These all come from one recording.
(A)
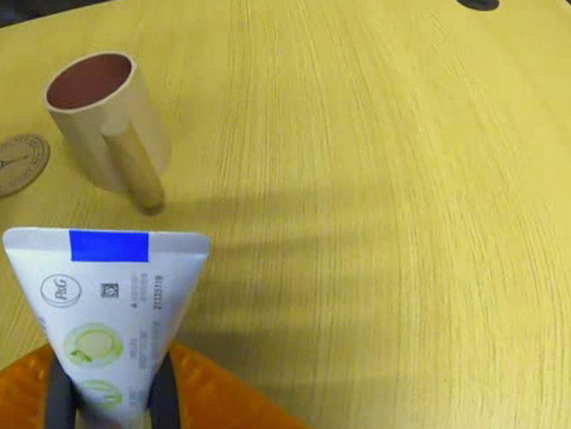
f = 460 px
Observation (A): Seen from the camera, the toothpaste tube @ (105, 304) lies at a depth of 10.0 cm.
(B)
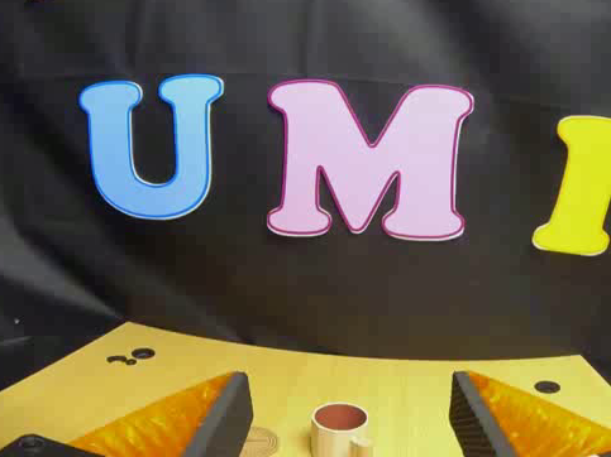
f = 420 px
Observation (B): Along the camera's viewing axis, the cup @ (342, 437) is 44.7 cm out.
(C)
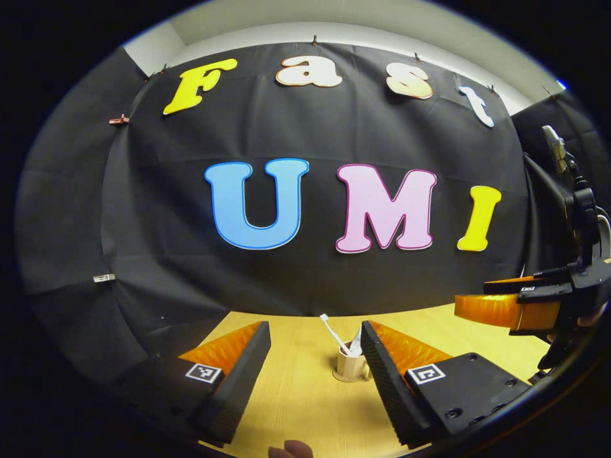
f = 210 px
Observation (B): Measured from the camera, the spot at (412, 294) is 74.9 cm away.
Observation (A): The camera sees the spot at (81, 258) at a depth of 9.4 cm.
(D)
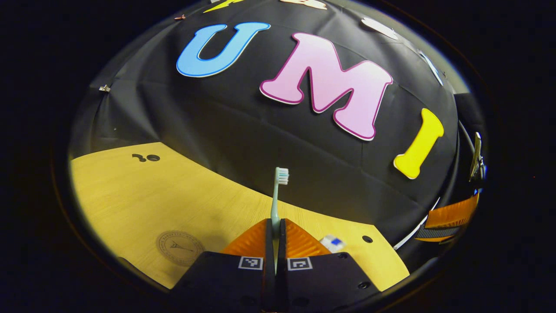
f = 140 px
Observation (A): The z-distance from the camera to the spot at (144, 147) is 31.9 cm.
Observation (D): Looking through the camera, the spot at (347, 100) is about 31.4 cm away.
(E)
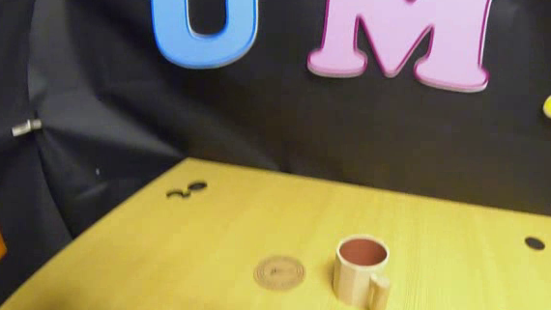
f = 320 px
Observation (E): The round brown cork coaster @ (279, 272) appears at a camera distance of 50.6 cm.
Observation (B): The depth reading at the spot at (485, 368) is 72.9 cm.
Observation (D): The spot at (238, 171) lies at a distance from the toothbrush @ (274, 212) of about 33.1 cm.
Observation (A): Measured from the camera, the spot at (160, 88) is 42.3 cm away.
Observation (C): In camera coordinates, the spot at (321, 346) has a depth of 55.1 cm.
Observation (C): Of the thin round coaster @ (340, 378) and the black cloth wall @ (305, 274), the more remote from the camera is the black cloth wall.
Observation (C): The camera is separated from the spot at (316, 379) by 38.5 cm.
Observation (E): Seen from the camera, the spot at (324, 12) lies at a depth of 54.3 cm.
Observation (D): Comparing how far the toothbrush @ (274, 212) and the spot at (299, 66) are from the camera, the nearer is the toothbrush @ (274, 212).
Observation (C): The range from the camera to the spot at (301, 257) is 65.8 cm.
